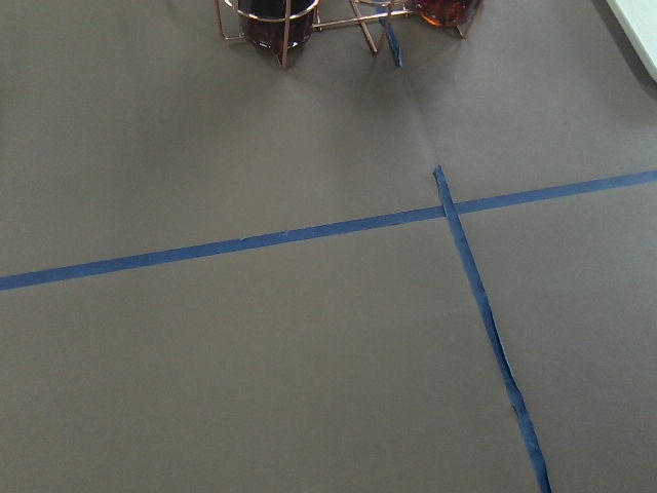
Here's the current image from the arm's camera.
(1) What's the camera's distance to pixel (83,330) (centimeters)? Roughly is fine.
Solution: Estimated at 33 centimeters.
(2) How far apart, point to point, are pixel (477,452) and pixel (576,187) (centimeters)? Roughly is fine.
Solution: I get 24 centimeters.
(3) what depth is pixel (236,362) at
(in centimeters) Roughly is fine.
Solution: 33 centimeters.
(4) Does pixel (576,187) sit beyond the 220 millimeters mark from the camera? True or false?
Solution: True.
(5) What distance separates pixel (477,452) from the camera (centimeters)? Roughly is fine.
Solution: Close to 33 centimeters.
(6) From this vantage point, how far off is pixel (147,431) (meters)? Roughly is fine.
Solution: Looks like 0.31 meters.
